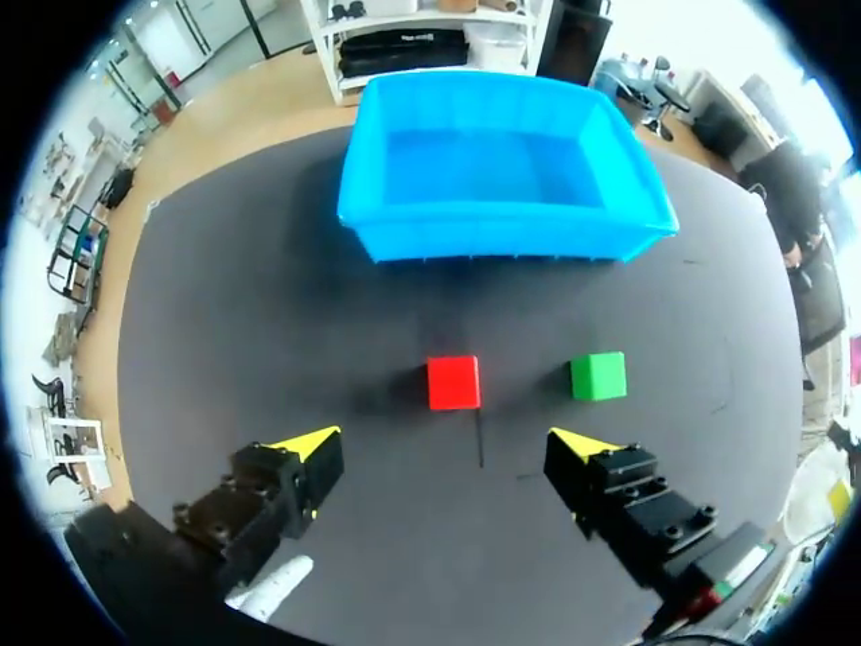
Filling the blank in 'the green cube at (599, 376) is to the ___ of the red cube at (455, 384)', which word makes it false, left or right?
left

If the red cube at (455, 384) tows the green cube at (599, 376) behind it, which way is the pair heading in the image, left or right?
left

